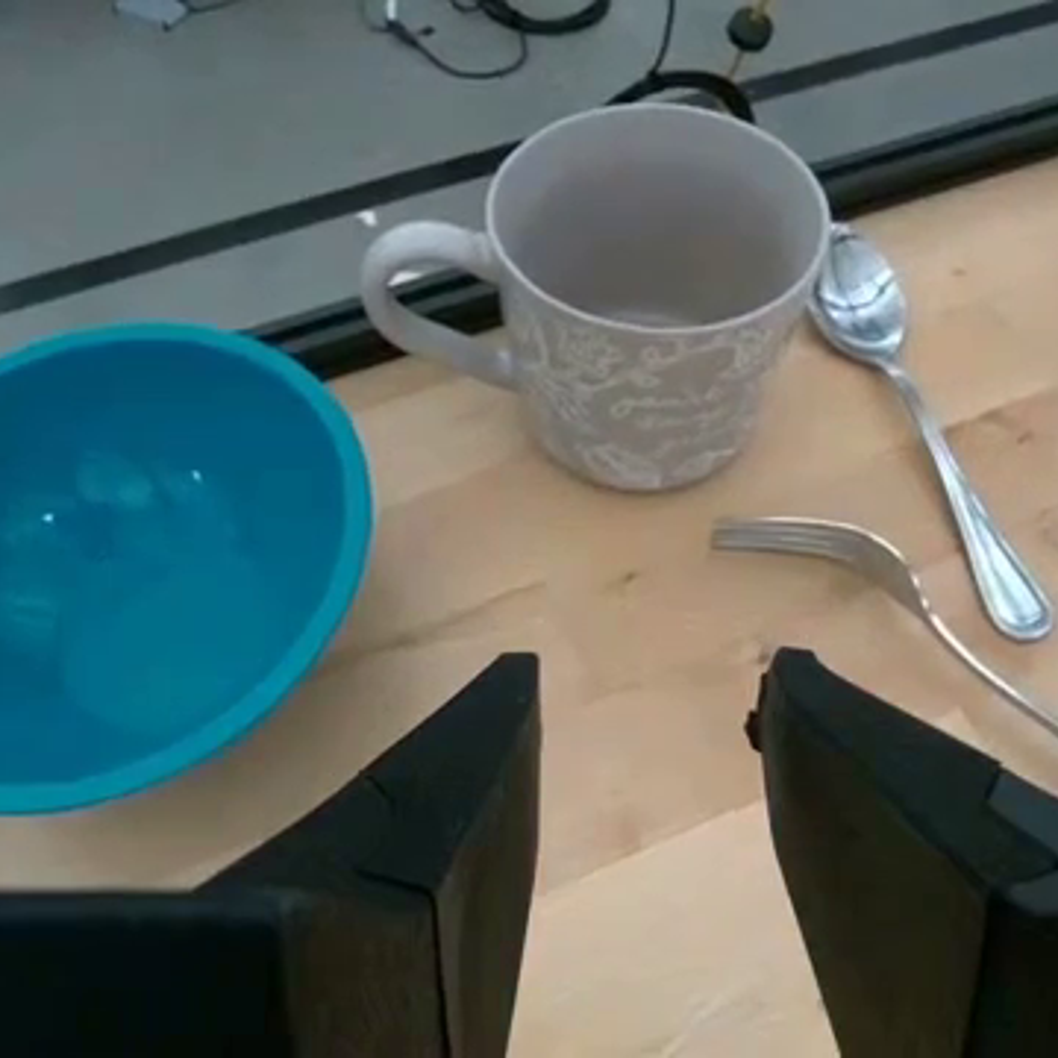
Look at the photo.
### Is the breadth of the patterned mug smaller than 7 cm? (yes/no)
No

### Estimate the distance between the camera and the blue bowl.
Somewhere near 30.6 cm.

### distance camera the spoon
Close to 36.0 cm.

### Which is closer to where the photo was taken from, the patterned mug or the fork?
Should be the fork.

